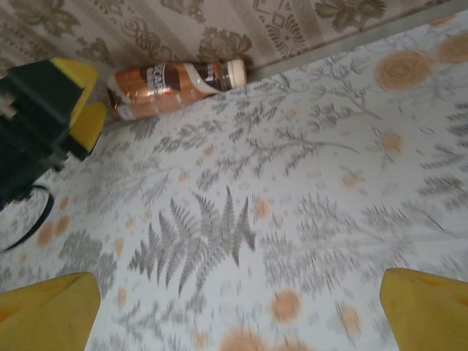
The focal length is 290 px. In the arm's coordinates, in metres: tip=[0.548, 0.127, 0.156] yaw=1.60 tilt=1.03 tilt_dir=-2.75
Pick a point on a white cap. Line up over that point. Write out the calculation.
White cap: at (236, 66)
Where the gripper would land: (339, 305)
Error right in the picture ≈ -0.063 m
Error up in the picture ≈ 0.251 m
Picture right, in the arm's axes = (cos(yaw), sin(yaw)) = (cos(1.60), sin(1.60)) = (-0.029, 1.000)
Picture up, in the arm's axes = (-sin(yaw), cos(yaw)) = (-1.000, -0.029)
Move = error right × picture right + error up × picture up = -0.063 × (-0.029, 1.000) + 0.251 × (-1.000, -0.029) = (-0.249, -0.070) m
Target = tip + move = (0.548, 0.127) + (-0.249, -0.070) = (0.299, 0.057) m
Distance to move = √((-0.249)² + (-0.070)²) = 0.259 m
Lined up to begin with (within 0.02 m)? 0.259 ≥ 0.02, so no
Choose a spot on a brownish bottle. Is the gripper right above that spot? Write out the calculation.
Brownish bottle: at (164, 87)
Where the gripper would land: (339, 305)
Error right in the picture ≈ -0.138 m
Error up in the picture ≈ 0.231 m
Picture right, in the arm's axes = (cos(yaw), sin(yaw)) = (cos(1.60), sin(1.60)) = (-0.029, 1.000)
Picture up, in the arm's axes = (-sin(yaw), cos(yaw)) = (-1.000, -0.029)
Move = error right × picture right + error up × picture up = -0.138 × (-0.029, 1.000) + 0.231 × (-1.000, -0.029) = (-0.227, -0.145) m
Target = tip + move = (0.548, 0.127) + (-0.227, -0.145) = (0.321, -0.018) m
Distance to move = √((-0.227)² + (-0.145)²) = 0.269 m
Lined up (within 0.02 m)? 0.269 ≥ 0.02, so no
